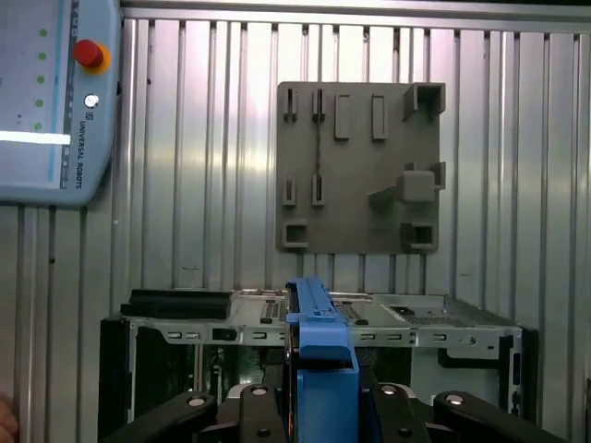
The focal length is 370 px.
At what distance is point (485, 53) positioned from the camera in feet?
1.579

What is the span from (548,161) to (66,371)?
68.5 cm

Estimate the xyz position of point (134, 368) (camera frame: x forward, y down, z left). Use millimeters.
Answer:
(299, 118, 131)

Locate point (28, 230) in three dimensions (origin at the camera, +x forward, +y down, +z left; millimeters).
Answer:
(467, 6, 342)

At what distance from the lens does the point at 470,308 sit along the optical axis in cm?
39.8

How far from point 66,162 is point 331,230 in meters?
0.332

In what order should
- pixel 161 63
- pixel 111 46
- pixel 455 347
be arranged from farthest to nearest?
pixel 161 63 > pixel 111 46 > pixel 455 347

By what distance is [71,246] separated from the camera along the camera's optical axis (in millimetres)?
468

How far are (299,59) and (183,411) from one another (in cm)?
45.9

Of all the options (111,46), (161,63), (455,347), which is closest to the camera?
(455,347)

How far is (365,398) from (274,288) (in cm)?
35.3

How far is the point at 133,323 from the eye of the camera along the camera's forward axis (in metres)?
0.300

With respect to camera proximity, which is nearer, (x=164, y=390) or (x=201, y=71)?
(x=164, y=390)

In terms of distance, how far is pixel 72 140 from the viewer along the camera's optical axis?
1.414 feet

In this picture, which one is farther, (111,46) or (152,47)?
(152,47)

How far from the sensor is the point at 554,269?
0.477m

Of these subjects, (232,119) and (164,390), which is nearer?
(164,390)

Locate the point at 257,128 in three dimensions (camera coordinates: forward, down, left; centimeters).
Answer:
(47.2, -12.5, 4.6)

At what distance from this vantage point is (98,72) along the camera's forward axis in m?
0.428

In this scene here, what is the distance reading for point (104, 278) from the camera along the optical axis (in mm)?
469

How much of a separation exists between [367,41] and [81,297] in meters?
0.502

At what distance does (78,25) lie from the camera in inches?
16.87

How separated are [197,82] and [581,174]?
518 mm
